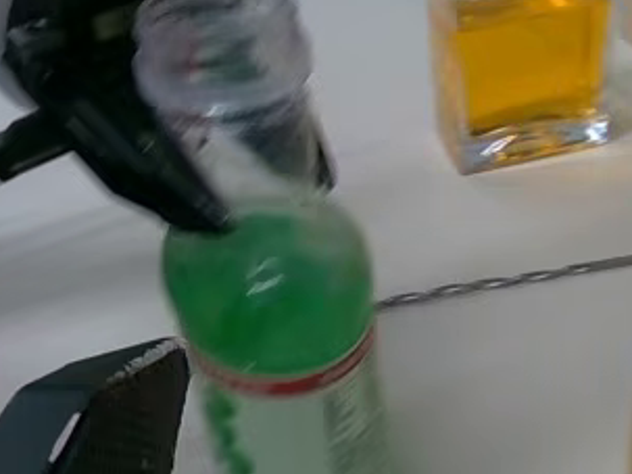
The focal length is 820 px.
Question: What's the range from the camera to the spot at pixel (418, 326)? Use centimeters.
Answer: 37.7 centimeters.

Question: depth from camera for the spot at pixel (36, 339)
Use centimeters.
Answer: 40.8 centimeters.

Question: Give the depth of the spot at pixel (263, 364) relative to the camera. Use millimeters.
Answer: 222 millimeters.

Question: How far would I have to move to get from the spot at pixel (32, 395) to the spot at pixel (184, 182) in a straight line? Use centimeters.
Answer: 13.1 centimeters.

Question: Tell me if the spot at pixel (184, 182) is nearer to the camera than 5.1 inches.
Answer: No.

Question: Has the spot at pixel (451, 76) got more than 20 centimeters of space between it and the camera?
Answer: Yes.

